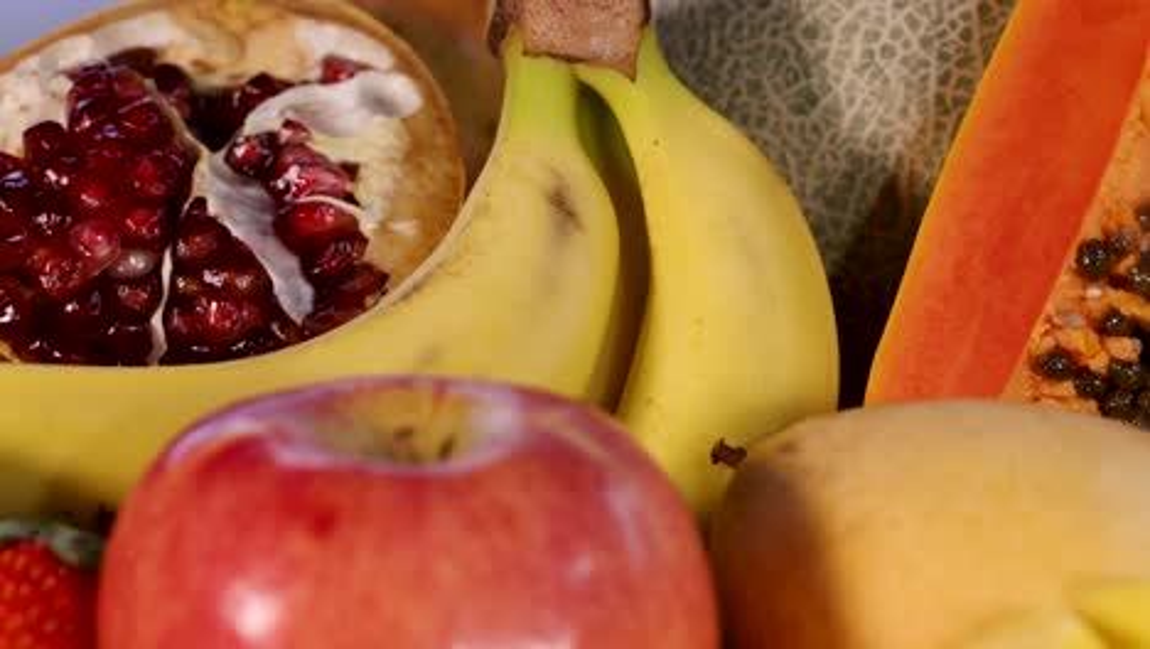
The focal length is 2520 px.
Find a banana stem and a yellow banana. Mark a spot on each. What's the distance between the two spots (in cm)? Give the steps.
Banana stem: pixel (536, 97), depth ~ 44.2 cm
Yellow banana: pixel (713, 283), depth ~ 43.0 cm
Gap in the image plane ~ 4.5 cm
Depth gap = 44.2 - 43.0 = 1.2 cm
Distance = sqrt(gap in the image plane**2 + depth gap**2) = sqrt(4.5**2 + 1.2**2) = 4.7 cm
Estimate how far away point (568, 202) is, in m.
0.43
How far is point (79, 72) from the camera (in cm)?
45.2
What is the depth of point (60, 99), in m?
0.45
